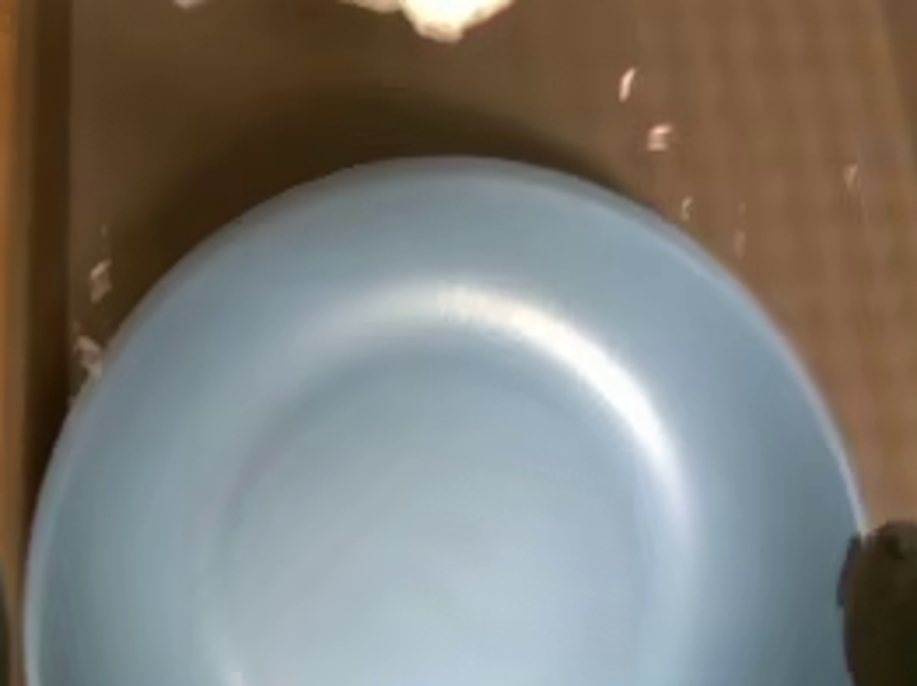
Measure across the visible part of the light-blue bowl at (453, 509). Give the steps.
Actual size: about 19.8 cm
Edge pixels: (47, 486), (852, 486)
Size in pixels = 852 - 47 = 805 px
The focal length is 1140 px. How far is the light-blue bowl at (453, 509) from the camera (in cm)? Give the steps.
Depth = focal length * actual size / size in pixels = 1140 * 19.8 / 805 = 28.0 cm
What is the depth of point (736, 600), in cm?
30.8
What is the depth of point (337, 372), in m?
0.310
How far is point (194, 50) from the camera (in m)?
0.334
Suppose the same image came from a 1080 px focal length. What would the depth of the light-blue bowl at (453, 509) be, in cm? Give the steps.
Depth = focal length * actual size / size in pixels = 1080 * 19.8 / 805 = 26.6 cm
